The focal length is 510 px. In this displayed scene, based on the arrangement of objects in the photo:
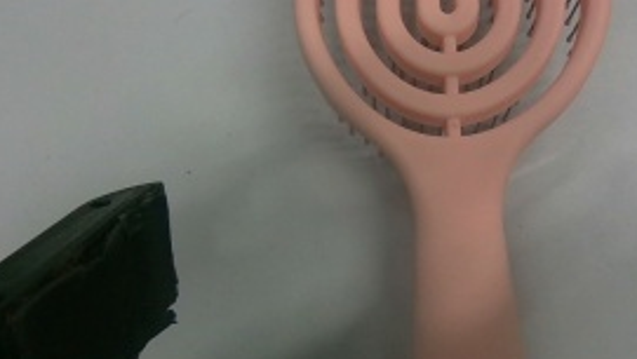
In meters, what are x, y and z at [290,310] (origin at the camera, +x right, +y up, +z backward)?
(-0.007, -0.035, -0.137)

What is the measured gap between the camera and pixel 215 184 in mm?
151

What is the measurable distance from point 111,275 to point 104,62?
0.370 feet

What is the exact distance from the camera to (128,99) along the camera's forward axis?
0.539 feet

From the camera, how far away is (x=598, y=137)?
13.4cm

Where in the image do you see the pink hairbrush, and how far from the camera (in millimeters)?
(454, 104), 115 millimeters

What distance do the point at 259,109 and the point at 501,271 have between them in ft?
0.28

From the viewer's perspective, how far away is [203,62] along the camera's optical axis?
163 mm

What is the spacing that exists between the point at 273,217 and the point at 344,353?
4.2 centimetres

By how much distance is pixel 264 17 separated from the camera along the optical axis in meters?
0.16

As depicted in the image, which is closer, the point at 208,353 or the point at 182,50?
the point at 208,353

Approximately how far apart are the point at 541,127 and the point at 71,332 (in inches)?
3.86

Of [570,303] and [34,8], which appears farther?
[34,8]

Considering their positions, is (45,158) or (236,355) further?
(45,158)

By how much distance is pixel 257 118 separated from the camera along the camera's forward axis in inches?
6.07

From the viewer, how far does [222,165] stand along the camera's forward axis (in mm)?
152

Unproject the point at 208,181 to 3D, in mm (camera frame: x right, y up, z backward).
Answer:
(-31, -1, -152)

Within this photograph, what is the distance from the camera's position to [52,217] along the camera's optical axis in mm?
157
